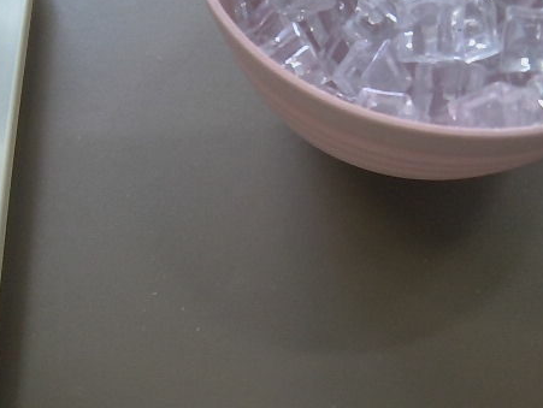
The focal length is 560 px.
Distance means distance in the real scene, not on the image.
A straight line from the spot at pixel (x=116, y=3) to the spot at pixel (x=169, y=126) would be 9 centimetres long.
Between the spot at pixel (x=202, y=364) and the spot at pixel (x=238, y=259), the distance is 5 centimetres.
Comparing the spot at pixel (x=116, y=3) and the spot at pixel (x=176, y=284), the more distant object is the spot at pixel (x=116, y=3).
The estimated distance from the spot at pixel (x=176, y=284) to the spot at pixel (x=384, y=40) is 14 centimetres.
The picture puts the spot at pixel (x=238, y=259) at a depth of 26 centimetres.
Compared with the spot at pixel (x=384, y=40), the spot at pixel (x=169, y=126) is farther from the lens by 6 centimetres.
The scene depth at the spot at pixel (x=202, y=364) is 24 centimetres.
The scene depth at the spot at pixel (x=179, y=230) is 27 centimetres.
